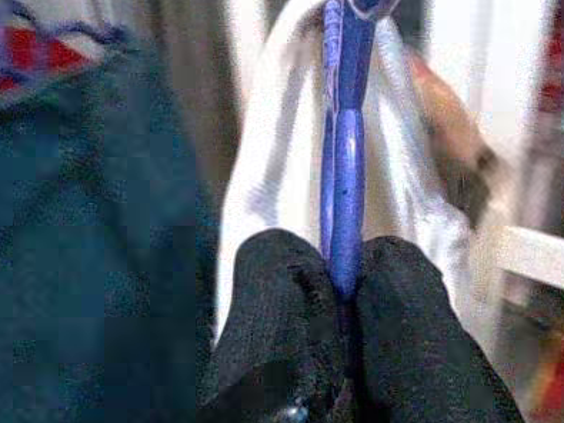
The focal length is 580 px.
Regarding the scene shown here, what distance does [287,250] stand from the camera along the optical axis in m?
0.08

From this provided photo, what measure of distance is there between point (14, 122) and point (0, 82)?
3.0 cm

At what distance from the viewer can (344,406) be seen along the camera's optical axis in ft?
0.21

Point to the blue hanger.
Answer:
[361, 75]

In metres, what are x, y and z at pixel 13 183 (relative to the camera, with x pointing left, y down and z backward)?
(0.124, -0.013, -0.266)

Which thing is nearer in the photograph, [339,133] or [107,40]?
[339,133]

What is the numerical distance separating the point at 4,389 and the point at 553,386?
0.80 metres

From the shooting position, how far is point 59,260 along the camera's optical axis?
295 mm

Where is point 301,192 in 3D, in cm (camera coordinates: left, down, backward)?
(-0.4, -0.4, -12.6)

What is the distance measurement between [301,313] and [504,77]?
23.91 inches

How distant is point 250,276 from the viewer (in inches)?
3.14

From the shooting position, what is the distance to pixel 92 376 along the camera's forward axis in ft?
1.02

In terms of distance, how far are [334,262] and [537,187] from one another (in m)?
0.66

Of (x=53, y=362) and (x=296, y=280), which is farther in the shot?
(x=53, y=362)

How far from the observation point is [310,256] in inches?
3.30

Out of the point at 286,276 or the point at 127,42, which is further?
the point at 127,42

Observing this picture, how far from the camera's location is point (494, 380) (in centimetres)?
6.7

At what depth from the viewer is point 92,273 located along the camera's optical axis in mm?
317
